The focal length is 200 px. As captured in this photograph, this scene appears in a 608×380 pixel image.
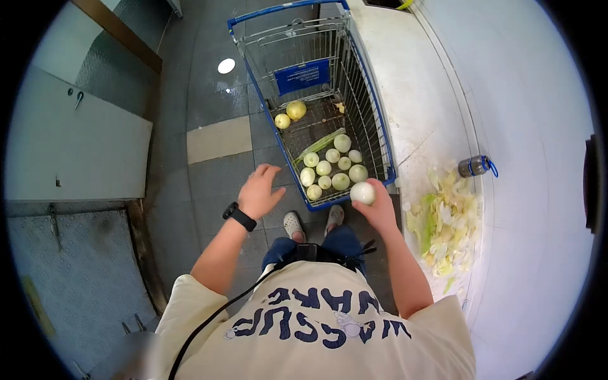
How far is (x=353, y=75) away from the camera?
75.3 centimetres

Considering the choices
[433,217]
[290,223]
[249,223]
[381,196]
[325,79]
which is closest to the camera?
[249,223]

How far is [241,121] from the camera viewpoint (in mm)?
1434

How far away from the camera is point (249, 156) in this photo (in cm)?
142.4

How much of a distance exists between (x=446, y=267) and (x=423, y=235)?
8.46 inches

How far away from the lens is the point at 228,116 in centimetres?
145.2

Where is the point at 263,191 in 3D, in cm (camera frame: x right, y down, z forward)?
(-8.3, 1.3, 41.1)

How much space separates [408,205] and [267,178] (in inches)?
19.97

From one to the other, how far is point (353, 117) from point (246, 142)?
0.84 metres

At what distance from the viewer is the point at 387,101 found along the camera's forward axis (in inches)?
25.43

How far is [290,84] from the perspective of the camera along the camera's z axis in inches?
33.64

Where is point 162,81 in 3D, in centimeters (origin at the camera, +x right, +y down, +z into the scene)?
(-152.7, -113.2, 149.2)

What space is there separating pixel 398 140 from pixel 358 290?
0.55 meters

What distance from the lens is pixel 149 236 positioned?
1.35 meters

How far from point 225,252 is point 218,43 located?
6.482ft

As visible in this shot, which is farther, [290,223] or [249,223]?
[290,223]

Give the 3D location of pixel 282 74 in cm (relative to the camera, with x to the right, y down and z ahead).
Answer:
(-9.3, -50.3, 78.3)

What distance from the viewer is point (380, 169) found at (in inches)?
31.28

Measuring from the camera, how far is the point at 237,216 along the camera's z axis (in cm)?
38.3

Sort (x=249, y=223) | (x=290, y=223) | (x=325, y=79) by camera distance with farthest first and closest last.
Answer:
(x=290, y=223)
(x=325, y=79)
(x=249, y=223)

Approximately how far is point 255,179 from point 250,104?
1240 mm

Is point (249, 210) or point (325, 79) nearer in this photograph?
point (249, 210)

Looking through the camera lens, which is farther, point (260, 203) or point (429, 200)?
point (429, 200)
